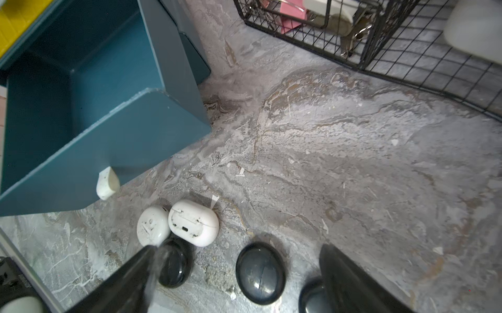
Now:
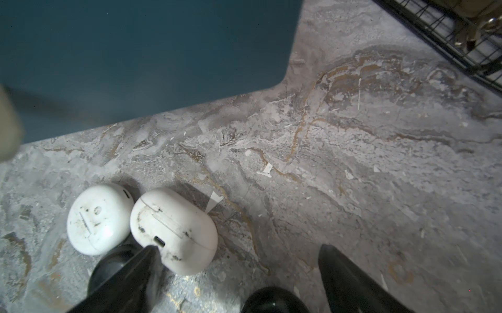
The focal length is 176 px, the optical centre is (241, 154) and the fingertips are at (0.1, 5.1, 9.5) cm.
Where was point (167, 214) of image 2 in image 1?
[186, 212]
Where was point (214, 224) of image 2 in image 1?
[215, 213]
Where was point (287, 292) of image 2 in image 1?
[263, 243]
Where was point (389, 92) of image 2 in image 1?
[308, 99]
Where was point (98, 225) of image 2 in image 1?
[152, 229]
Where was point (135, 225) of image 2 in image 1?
[171, 223]
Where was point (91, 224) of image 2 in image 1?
[149, 230]
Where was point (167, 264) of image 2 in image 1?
[190, 240]
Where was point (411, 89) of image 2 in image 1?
[321, 92]
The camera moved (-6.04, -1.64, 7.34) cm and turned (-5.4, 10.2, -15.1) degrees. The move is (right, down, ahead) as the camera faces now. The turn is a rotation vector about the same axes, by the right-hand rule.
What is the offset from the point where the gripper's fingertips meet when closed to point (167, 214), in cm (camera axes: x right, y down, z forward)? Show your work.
In image 1: (186, 212)
Lens distortion: small
With the camera's turn undone = (186, 212) rotated by (5.4, -10.2, 15.1) degrees = (139, 177)
Disparity in y = 177 - 214 = -37 px
Pixels from centre = 177 - 154 = 23 px
Depth = (focal length * move down - pixels from centre * move ahead) / disparity = (176 * (-1.64) - 23 * 7.34) / (-37) = (-288.64 - 168.82) / (-37) = -457.46 / (-37) = 12.4 cm
Right of the camera: about -5.2 cm
Down from the camera: about 3.9 cm
From the fingertips = (right, down, depth) - fingertips = (-5.2, 3.9, 12.4) - (0.1, 5.1, 9.5) = (-5.3, -1.2, 2.9) cm
Is that point where the fingertips would close? no
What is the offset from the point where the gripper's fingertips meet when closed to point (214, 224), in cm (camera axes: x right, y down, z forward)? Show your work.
In image 1: (215, 213)
Lens distortion: small
With the camera's turn undone = (215, 213) rotated by (5.4, -10.2, 15.1) degrees = (170, 185)
Disparity in x = 170 - 214 = -44 px
Pixels from centre = 170 - 241 = -71 px
Depth = (focal length * move right - pixels from centre * move ahead) / disparity = (176 * (-6.04) - (-71) * 7.34) / (-44) = (-1063.04 - (-521.14)) / (-44) = -541.9 / (-44) = 12.3 cm
Right of the camera: about -1.8 cm
Down from the camera: about 4.6 cm
From the fingertips = (right, down, depth) - fingertips = (-1.8, 4.6, 12.3) - (0.1, 5.1, 9.5) = (-1.9, -0.5, 2.8) cm
Is that point where the fingertips would close? no
